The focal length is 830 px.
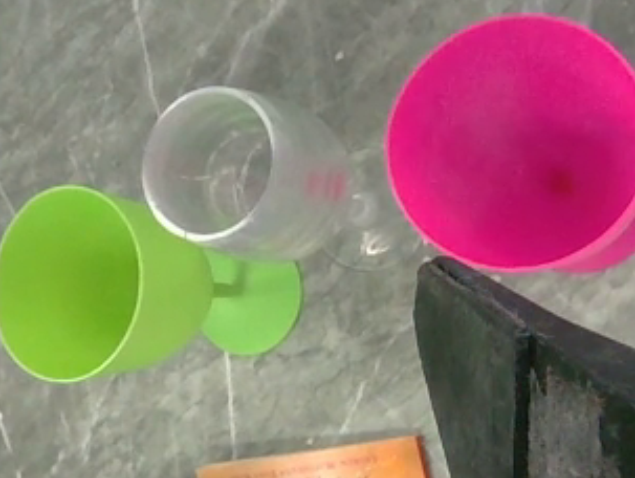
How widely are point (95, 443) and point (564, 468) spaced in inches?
18.67

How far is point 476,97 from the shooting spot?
308 mm

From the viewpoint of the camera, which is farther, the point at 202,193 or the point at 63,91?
the point at 63,91

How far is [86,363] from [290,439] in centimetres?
15.4

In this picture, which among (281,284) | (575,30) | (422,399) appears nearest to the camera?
(575,30)

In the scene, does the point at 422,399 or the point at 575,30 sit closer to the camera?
the point at 575,30

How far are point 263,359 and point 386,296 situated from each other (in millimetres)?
83

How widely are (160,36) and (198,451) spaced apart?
26.4 cm

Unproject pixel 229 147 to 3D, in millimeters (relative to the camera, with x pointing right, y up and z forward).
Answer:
(-36, 37, 330)

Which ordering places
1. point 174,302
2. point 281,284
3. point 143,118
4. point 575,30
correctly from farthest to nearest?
1. point 143,118
2. point 281,284
3. point 174,302
4. point 575,30

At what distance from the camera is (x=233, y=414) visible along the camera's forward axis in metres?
0.491

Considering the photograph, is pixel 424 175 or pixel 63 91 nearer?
pixel 424 175

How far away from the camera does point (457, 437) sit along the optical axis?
0.135 m

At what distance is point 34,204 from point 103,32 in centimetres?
23.5

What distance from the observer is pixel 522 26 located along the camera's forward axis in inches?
10.86

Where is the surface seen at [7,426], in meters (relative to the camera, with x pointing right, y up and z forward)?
(-0.215, -0.131, 0.559)

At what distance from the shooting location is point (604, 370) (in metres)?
0.097

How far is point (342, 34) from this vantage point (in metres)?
0.479

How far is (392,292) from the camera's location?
45.8cm

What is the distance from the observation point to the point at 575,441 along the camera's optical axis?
0.097 m

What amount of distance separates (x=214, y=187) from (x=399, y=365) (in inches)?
6.79

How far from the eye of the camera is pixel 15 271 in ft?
1.191

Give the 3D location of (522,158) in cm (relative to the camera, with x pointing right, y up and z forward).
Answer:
(8.4, 3.4, 35.6)
